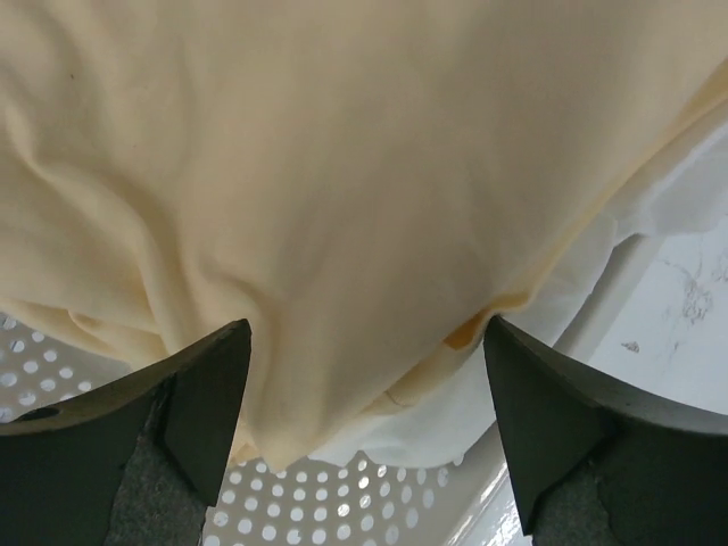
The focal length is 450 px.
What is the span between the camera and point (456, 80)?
0.457 ft

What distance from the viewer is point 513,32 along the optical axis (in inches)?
5.24

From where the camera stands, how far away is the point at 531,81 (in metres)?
0.14

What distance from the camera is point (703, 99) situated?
0.426 ft

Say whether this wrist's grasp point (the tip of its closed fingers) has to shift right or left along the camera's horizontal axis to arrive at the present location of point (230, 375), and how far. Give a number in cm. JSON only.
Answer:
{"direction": "left", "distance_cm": 3.9}

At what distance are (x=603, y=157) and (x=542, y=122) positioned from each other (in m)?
0.02

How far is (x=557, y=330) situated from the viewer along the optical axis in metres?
0.15

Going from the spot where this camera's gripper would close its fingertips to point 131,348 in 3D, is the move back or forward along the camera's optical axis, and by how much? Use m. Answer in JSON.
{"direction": "forward", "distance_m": 0.030}

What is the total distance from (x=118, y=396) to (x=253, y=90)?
11.2cm

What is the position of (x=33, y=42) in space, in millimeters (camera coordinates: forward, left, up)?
(149, 113, 78)

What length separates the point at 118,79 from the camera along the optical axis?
0.16m

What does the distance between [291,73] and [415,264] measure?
7.7 centimetres

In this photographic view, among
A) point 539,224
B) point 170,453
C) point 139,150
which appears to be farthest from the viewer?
point 139,150

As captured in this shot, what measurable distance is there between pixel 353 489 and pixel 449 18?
20.7 centimetres

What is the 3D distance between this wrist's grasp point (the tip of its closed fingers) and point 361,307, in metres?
0.008

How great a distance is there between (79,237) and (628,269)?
0.644ft

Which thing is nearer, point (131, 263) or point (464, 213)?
point (464, 213)

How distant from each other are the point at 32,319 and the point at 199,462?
11.4cm

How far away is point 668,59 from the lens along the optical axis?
0.12 metres

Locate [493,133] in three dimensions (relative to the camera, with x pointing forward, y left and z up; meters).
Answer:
(0.139, -0.038, 0.044)

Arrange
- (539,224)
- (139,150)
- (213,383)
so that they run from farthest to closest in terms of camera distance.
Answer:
1. (139,150)
2. (539,224)
3. (213,383)

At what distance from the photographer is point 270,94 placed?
0.15 meters

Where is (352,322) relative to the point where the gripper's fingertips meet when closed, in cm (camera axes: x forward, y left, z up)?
(0.1, 0.4, 0.3)

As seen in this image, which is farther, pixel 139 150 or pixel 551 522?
pixel 139 150

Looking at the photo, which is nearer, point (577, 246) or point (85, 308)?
point (577, 246)

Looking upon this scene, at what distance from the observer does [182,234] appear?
167 millimetres

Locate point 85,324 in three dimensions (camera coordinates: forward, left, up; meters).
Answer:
(0.172, 0.111, -0.019)
